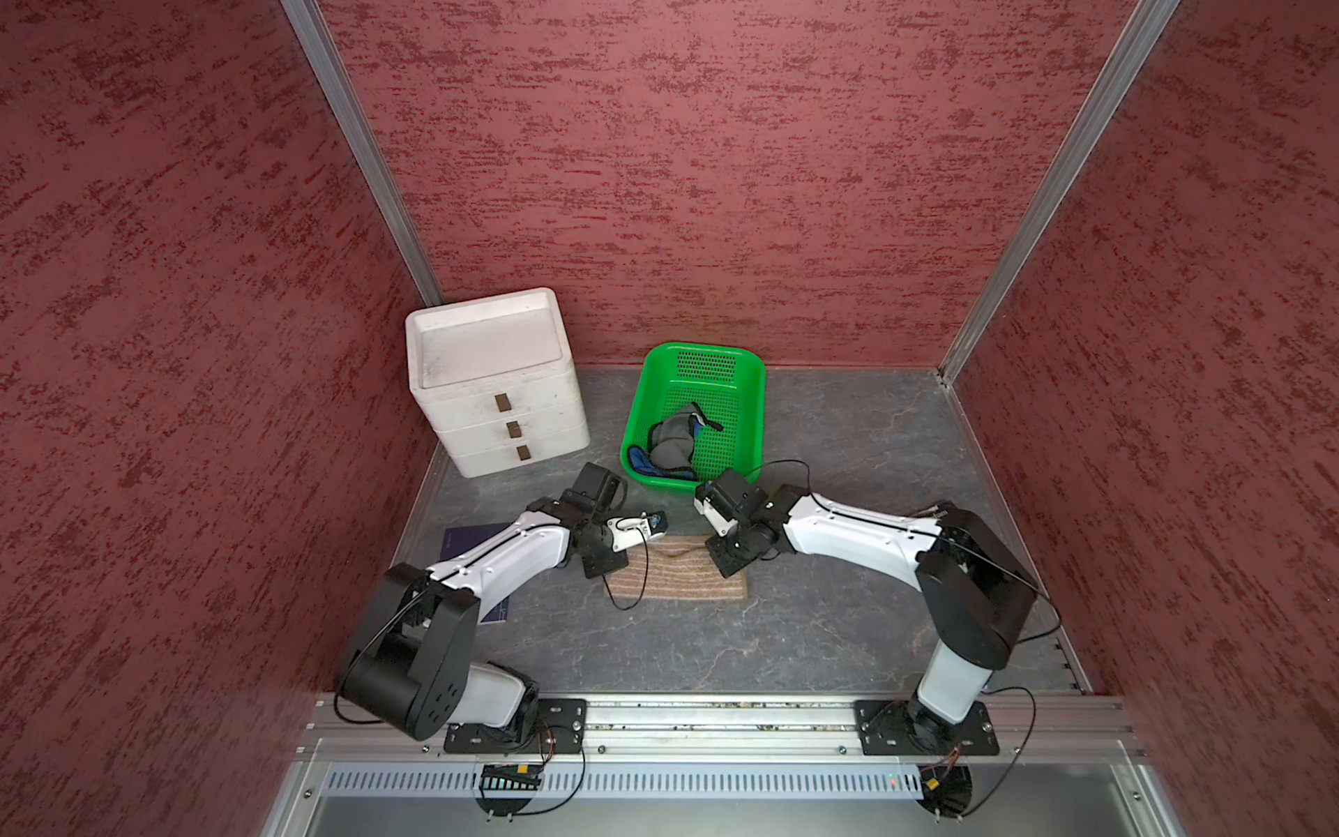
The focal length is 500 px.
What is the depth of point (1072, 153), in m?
0.851
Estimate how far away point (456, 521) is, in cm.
97.6
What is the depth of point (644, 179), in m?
0.907
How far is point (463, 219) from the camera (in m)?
0.969
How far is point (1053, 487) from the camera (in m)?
0.924
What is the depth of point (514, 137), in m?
0.854
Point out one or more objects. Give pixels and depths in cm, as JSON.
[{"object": "grey blue cloth", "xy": [671, 441], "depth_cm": 100.7}, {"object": "white three-drawer cabinet", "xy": [496, 375], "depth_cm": 88.0}, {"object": "aluminium rail frame", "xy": [1065, 766], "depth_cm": 77.0}]
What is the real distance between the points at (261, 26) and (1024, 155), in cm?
117.2
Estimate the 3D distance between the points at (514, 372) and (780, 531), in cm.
53.4
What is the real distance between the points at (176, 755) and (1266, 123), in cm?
143.8
